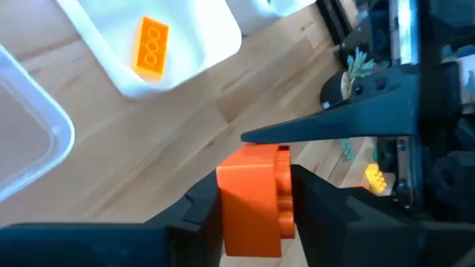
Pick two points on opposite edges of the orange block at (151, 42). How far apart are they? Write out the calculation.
Actual size ~ 6.7 cm
Edges: (146, 77), (155, 20)
Apparent size = sqrt((155 - 146)**2 + (77 - 20)**2) = 58 px
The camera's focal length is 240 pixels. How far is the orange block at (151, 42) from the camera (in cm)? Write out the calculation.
Depth = focal length * actual size / apparent size = 240 * 6.7 / 58 = 27.7 cm
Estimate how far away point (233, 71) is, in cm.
36.8
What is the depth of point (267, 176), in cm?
8.0
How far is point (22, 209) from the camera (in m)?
0.208
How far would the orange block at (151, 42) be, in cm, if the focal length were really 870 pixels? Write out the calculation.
Depth = focal length * actual size / apparent size = 870 * 6.7 / 58 = 100.5 cm
